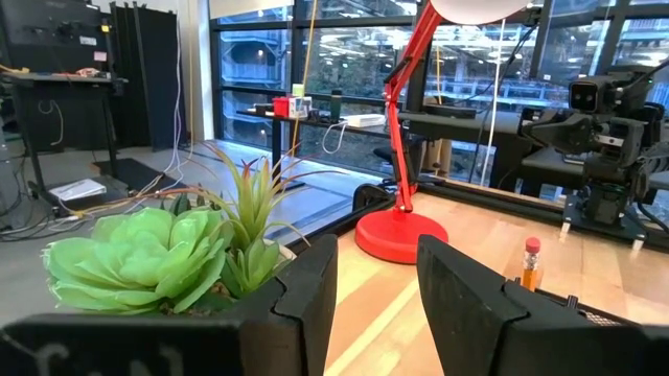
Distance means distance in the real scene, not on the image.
From the spot at pixel 132,24, how far is the spot at pixel 216,67? Roughly 110 cm
Compared with the spot at pixel 347,266, is the spot at pixel 485,173 farther from the camera? Yes
Taking depth into account, what's the distance between the spot at pixel 485,173 and the spot at pixel 231,243? Roughly 100 cm
From where this photo was taken, how far away is the spot at pixel 216,67? Roughly 478 cm
